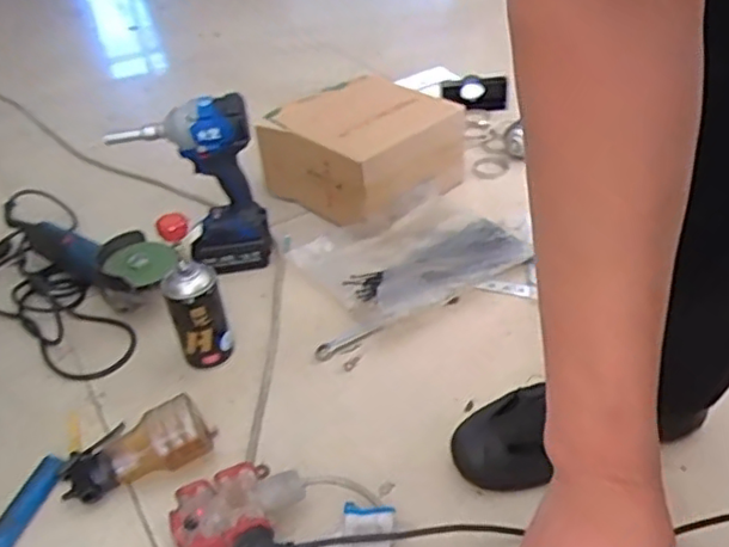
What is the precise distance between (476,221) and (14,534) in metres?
0.707

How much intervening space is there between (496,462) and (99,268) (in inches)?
21.92

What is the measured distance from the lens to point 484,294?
3.110 feet

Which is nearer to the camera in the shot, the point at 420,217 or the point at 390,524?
the point at 390,524

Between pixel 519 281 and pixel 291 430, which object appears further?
pixel 519 281

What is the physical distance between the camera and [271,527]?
0.672 metres

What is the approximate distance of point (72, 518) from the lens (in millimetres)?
725

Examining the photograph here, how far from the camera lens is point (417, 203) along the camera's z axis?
3.662 ft

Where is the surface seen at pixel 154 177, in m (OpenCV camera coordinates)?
(-0.370, -0.170, 1.254)

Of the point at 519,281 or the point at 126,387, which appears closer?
the point at 126,387

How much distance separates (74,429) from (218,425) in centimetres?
17.1

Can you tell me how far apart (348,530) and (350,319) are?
32.4cm

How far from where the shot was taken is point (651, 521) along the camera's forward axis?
339 millimetres

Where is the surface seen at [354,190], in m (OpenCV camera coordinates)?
(-0.015, -0.123, 1.055)

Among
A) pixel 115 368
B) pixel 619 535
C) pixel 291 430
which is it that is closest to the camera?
pixel 619 535

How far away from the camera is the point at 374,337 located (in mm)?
910

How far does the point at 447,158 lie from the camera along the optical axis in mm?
1138

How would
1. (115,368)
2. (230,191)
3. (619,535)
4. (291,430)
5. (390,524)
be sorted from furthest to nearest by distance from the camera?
1. (230,191)
2. (115,368)
3. (291,430)
4. (390,524)
5. (619,535)

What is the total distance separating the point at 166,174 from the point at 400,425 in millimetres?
667

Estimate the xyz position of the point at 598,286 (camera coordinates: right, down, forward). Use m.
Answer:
(0.110, 0.006, 0.334)

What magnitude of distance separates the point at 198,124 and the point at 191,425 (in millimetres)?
382

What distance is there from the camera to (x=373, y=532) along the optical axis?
65.1 cm

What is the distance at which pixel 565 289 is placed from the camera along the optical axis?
0.336 metres
